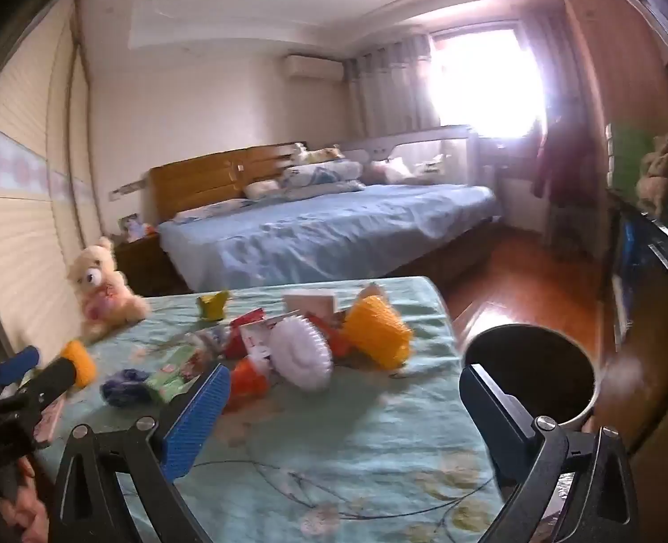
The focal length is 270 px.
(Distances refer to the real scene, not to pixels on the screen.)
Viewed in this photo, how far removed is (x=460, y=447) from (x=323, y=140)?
3344 millimetres

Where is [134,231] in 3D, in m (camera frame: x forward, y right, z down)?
(1.864, -1.693, -0.359)

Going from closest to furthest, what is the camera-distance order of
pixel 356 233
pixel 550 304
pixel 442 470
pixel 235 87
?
pixel 442 470 < pixel 356 233 < pixel 550 304 < pixel 235 87

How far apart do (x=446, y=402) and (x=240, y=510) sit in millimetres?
227

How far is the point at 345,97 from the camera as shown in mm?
3095

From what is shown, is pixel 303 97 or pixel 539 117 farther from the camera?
pixel 303 97

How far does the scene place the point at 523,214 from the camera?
211.9 centimetres

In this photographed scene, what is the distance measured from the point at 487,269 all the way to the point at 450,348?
1.703 meters

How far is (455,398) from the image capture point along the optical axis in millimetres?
247

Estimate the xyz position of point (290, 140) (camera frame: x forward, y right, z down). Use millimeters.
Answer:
(2805, -491, -1472)

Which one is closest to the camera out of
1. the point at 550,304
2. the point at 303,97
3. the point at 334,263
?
the point at 334,263

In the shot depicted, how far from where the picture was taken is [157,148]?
6.577ft

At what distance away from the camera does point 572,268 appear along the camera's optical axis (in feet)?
4.910

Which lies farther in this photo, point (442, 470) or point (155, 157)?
point (155, 157)

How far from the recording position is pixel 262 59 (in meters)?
2.394

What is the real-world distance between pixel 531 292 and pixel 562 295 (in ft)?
0.690

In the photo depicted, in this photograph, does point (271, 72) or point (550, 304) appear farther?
point (271, 72)

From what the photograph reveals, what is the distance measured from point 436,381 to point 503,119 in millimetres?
2757

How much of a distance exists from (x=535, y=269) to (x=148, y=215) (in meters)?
3.226

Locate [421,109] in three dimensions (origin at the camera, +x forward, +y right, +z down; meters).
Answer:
(2.513, 0.927, -1.781)

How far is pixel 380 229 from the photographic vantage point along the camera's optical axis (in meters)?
0.906

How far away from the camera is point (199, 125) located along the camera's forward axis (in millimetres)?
2206

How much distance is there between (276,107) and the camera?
2630mm
